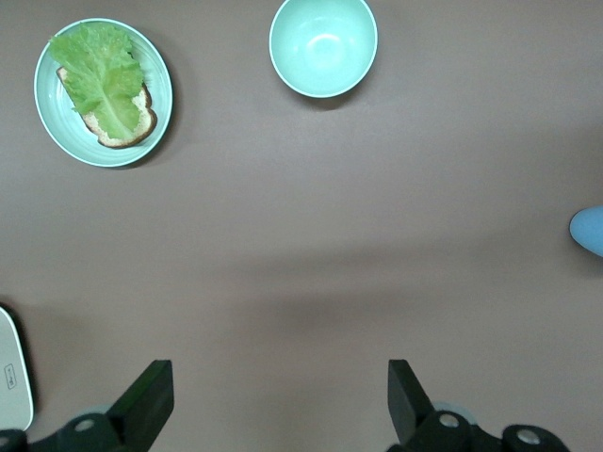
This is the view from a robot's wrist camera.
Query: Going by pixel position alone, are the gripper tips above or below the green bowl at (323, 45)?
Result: Below
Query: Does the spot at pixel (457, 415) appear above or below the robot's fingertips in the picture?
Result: Below
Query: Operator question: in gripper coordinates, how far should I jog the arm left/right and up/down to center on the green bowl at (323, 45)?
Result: Right 4cm, then up 28cm
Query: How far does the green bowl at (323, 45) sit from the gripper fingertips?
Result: Roughly 45cm
